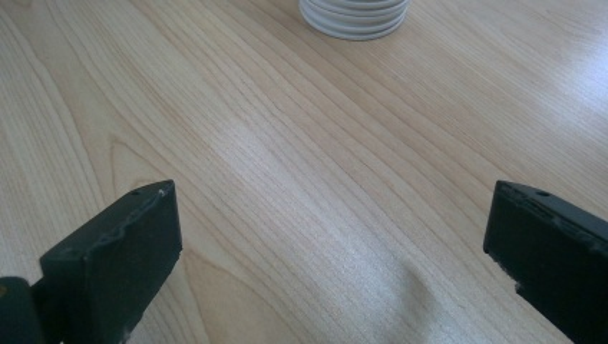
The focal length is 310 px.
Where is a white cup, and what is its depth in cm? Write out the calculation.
Pixel: (349, 19)
Edges: (306, 20), (402, 20)
Size in pixels = 402 - 306 = 96 px
Actual size ≈ 6.1 cm
Distance = focal length · actual size / size in pixels = 310 · 6.1 / 96 = 19.7 cm
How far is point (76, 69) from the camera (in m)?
0.176
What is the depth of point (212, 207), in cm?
13.4
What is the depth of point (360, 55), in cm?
18.8
